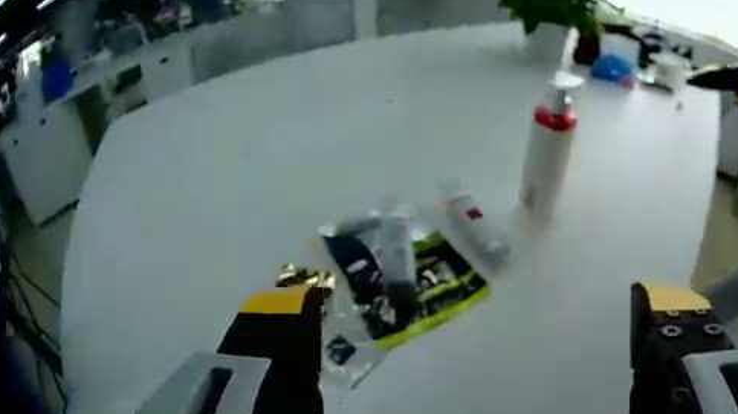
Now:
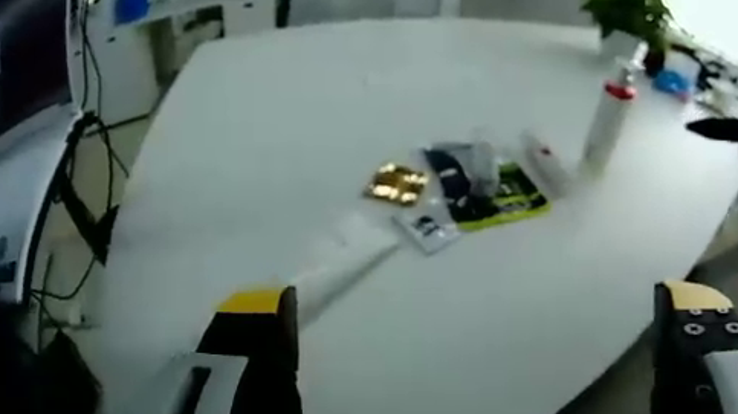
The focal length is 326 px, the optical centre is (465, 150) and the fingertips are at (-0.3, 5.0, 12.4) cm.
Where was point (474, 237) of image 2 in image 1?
[400, 355]
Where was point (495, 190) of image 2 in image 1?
[416, 286]
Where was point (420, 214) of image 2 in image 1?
[332, 334]
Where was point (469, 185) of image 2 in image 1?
[383, 284]
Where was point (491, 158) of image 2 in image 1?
[404, 243]
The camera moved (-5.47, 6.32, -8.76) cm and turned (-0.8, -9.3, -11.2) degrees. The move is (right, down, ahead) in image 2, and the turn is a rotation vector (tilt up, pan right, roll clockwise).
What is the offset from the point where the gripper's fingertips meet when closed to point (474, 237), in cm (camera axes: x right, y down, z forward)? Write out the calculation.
Same point in image 1: (400, 355)
Lens distortion: too large to triangulate
Depth by eye ≈ 31.5 cm
Right of the camera ≈ 0.9 cm
Down from the camera ≈ 8.6 cm
From the fingertips = (right, down, depth) − fingertips = (0.9, 8.6, 31.5) − (-0.3, 5.0, 12.4) = (1.2, 3.6, 19.1) cm
If I closed now, would that point be between the fingertips? no
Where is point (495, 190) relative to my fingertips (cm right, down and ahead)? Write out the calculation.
Same point in image 1: (416, 286)
Lens distortion: too large to triangulate
Depth by eye ≈ 34.6 cm
Right of the camera = (x − centre x) × depth / focal length = (495 − 465) × 34.6 / 326 = 3.2 cm
Down from the camera = (y − centre y) × depth / focal length = (190 − 150) × 34.6 / 326 = 4.2 cm
From the fingertips = (right, down, depth) − fingertips = (3.2, 4.2, 34.6) − (-0.3, 5.0, 12.4) = (3.5, -0.8, 22.2) cm
If I closed now, would that point be between the fingertips? no
